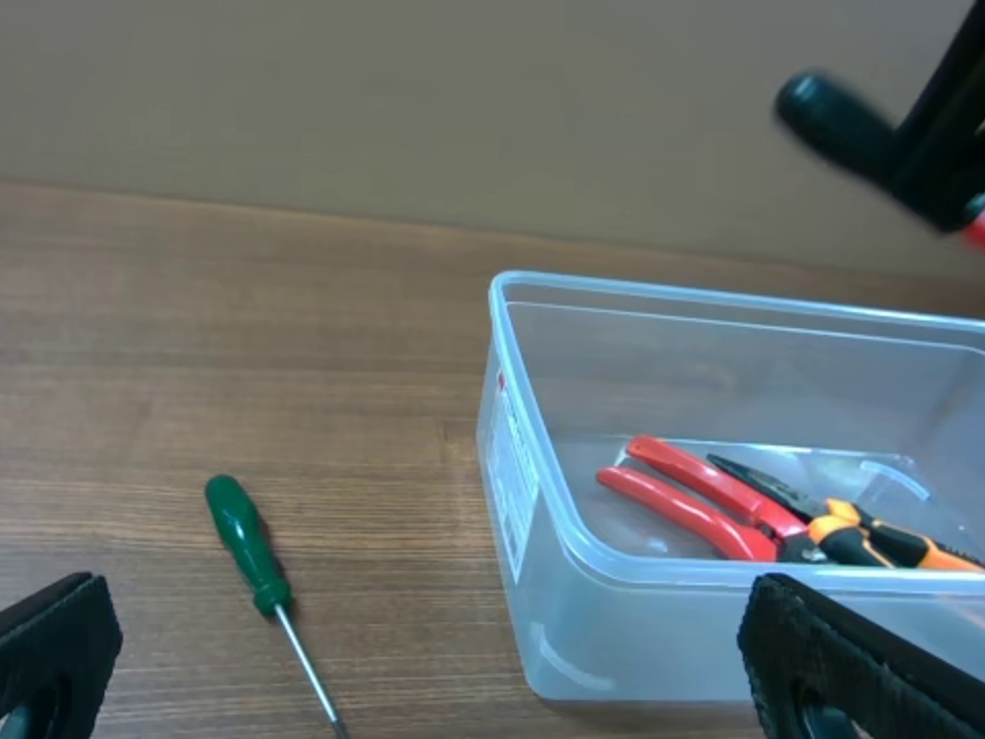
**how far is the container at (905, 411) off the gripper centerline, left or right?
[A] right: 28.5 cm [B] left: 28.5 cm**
A

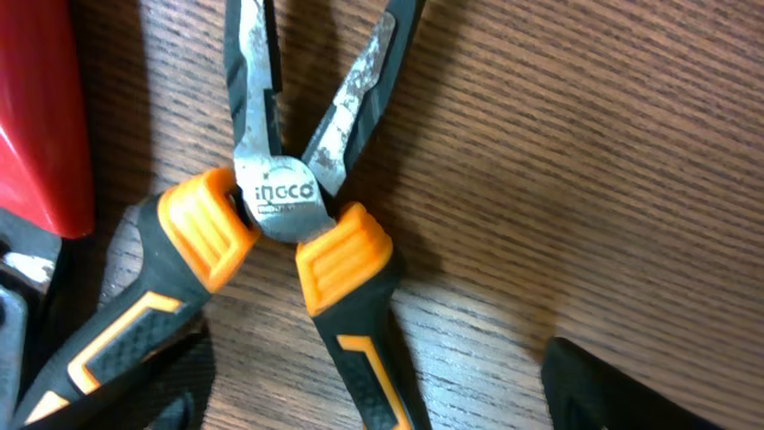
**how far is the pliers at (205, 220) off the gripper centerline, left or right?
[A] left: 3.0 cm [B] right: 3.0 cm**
A

